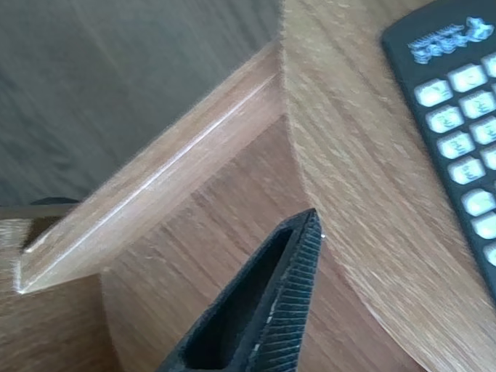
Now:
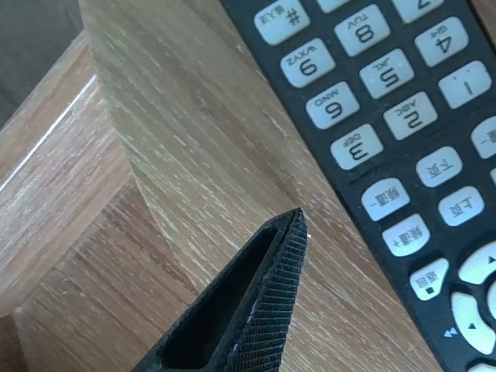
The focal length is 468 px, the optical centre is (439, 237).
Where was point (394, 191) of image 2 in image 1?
[488, 200]
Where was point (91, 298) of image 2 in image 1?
[171, 264]
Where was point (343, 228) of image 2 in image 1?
[436, 220]
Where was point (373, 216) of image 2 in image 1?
[472, 213]
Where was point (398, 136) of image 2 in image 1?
[494, 168]
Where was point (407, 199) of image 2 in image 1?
[494, 205]
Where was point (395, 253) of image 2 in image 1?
[484, 237]
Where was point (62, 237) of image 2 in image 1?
[161, 212]
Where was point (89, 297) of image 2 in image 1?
[169, 263]
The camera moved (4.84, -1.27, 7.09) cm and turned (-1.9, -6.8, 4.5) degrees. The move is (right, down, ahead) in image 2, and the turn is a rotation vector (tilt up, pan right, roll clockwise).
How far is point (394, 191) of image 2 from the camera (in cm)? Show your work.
In image 1: (488, 200)
Lens distortion: small
Corrected for the turn = (488, 200) rotated by (1.9, 6.8, -4.5) degrees = (542, 177)
Shift in x = 542 − 394 = 148 px
Pixels from centre = 542 − 439 = 103 px
Depth = (focal length × move right − pixels from centre × move ahead) ÷ shift = (468 × 4.84 − 103 × 7.09) ÷ 148 = (2265.12 − 730.27) ÷ 148 = 1534.85 ÷ 148 = 10.4 cm
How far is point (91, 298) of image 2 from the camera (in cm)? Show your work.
In image 1: (171, 264)
Lens distortion: too large to triangulate
Estimated depth ≈ 23.8 cm
